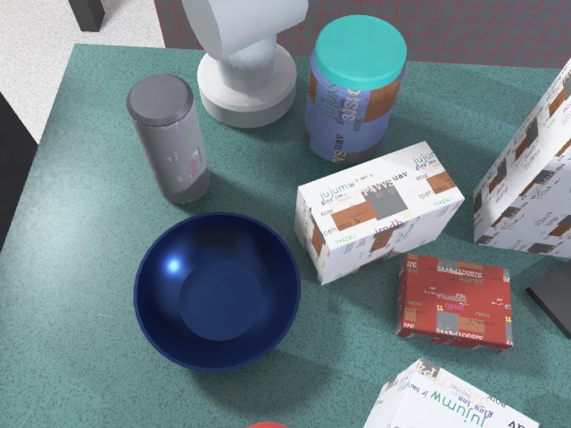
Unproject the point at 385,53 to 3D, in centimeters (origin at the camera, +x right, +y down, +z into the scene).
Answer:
(8.4, -13.5, 42.1)

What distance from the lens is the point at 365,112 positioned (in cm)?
44.0

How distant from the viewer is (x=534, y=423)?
0.30 meters

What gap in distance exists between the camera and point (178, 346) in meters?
0.41

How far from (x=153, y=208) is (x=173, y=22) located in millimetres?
623

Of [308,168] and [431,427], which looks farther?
[308,168]

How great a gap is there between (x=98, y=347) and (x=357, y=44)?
1.128 ft

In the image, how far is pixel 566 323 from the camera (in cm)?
43.9

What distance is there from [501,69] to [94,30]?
5.230 ft

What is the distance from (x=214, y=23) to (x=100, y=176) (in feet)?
0.66

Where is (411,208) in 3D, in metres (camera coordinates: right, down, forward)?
(0.101, -0.005, 0.403)

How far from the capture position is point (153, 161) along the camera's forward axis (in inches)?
16.76

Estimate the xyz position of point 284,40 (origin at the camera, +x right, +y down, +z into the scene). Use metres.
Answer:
(-0.003, -0.351, 1.005)

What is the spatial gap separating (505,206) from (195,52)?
382 mm

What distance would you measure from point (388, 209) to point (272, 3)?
7.87 inches

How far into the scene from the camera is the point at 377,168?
0.42 metres

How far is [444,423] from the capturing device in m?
0.29

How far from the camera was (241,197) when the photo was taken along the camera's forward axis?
1.633 feet

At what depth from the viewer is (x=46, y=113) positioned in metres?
1.60
